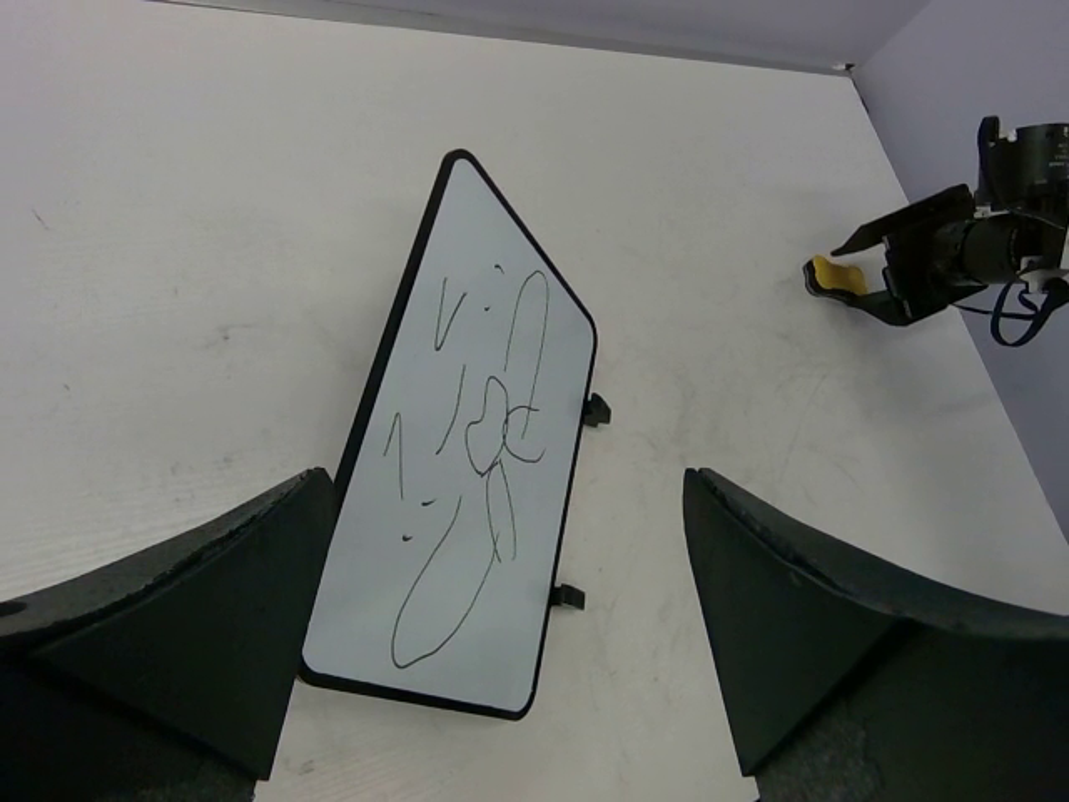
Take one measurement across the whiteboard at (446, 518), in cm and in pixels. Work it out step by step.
Real size ≈ 29.5 cm
Edge pixels: (413, 699), (506, 203)
Size in pixels = sqrt((506 - 413)^2 + (699 - 203)^2) = 505 px
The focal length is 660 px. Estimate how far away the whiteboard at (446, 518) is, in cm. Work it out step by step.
Distance = focal length * real size / size in pixels = 660 * 29.5 / 505 = 38.6 cm
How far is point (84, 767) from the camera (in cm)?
7.0
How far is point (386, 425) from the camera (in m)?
0.316
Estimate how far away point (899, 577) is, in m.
0.085
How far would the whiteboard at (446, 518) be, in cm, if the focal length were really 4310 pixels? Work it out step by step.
Distance = focal length * real size / size in pixels = 4310 * 29.5 / 505 = 251.8 cm
